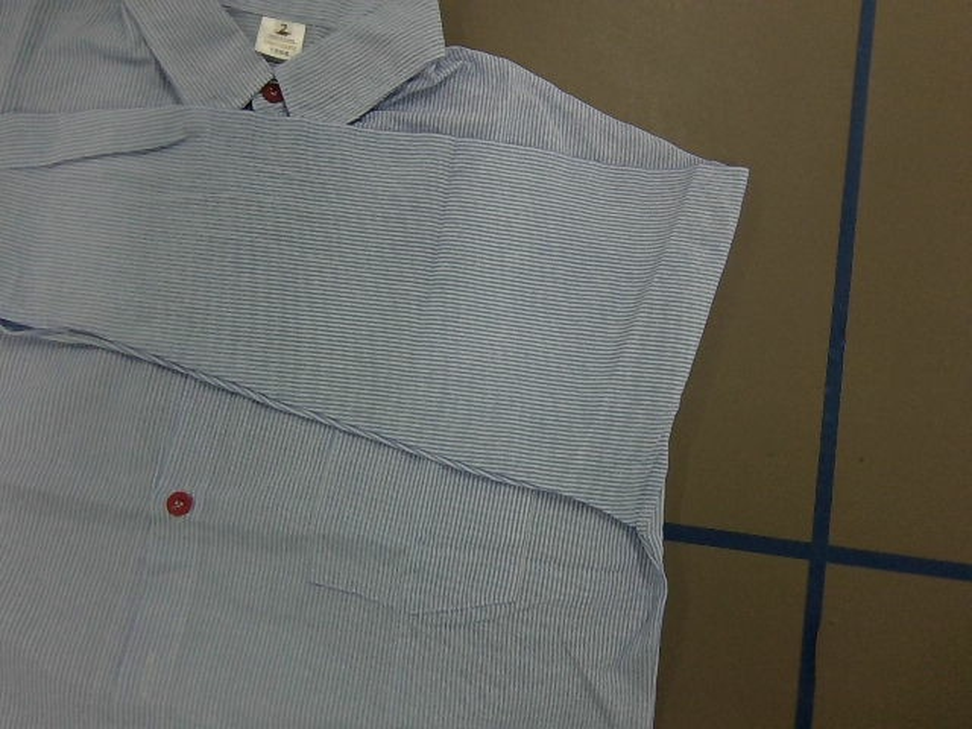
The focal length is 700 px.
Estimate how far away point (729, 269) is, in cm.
42.4
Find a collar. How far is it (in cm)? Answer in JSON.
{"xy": [383, 41], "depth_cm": 41.2}
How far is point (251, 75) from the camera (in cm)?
40.8
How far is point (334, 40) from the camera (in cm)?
41.3
